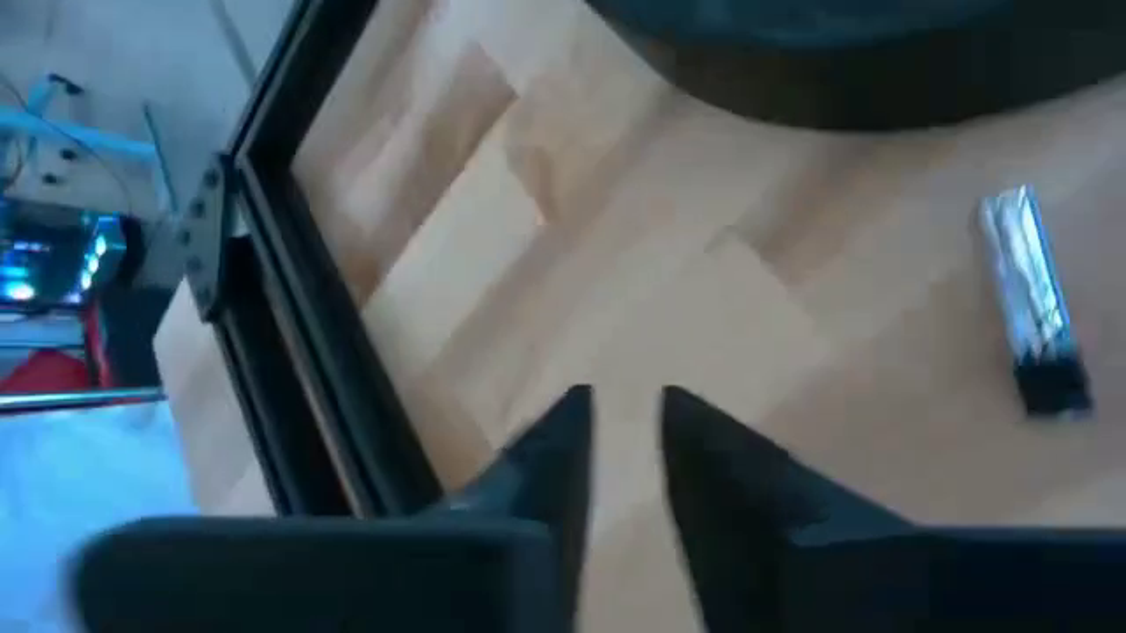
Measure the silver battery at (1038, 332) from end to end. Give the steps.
Physical span: about 4.4 cm
Endpoints: (1004, 193), (1059, 413)
Apparent span = sqrt((1059 - 1004)^2 + (413 - 193)^2) = 227 px
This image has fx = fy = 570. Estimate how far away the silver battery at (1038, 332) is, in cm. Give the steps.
Distance from the camera = focal length * physical span / apparent span = 570 * 4.4 / 227 = 11.0 cm
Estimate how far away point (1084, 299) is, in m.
0.106
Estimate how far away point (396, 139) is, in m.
0.237
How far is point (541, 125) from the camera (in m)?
0.189
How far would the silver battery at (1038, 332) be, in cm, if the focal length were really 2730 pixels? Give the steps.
Distance from the camera = focal length * physical span / apparent span = 2730 * 4.4 / 227 = 52.9 cm
